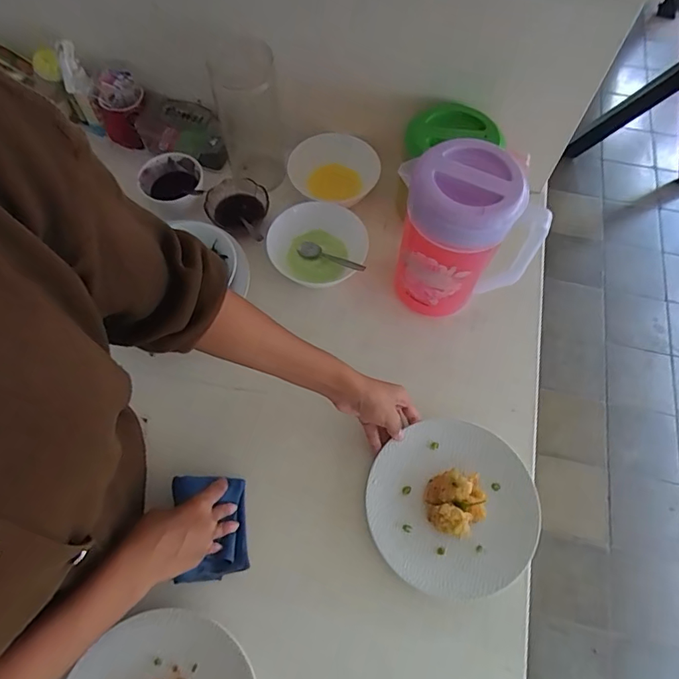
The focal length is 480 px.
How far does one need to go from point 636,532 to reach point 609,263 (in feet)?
3.16

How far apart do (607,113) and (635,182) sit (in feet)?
1.12

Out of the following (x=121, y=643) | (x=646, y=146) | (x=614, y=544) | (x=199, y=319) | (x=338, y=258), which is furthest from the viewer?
(x=646, y=146)

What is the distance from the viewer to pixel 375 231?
797 millimetres

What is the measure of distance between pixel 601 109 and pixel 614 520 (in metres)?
1.62

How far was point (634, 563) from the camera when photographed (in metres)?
1.32

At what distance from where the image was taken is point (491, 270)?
0.63 metres

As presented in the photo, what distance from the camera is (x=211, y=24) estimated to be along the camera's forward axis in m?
0.68

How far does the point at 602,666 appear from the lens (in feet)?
3.98

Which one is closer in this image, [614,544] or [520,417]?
[520,417]

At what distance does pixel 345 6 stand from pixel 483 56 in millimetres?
195

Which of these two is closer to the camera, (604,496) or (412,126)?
(412,126)

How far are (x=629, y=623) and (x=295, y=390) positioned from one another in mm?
1216

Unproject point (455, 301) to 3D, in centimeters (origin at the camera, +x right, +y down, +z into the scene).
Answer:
(16.0, -5.2, 66.4)

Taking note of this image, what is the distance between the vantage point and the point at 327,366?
53.0cm

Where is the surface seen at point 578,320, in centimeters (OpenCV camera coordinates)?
(82.5, -6.5, 167.1)

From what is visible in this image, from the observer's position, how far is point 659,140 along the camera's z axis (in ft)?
7.15

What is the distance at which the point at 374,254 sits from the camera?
0.76 m

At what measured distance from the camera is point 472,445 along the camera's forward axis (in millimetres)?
618

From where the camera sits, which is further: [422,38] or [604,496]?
[604,496]

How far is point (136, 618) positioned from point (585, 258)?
1.72m

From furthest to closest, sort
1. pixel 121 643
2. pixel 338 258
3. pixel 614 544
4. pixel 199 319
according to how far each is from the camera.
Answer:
pixel 614 544 > pixel 338 258 > pixel 121 643 > pixel 199 319

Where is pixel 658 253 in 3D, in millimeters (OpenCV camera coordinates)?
(1204, -324, 1826)
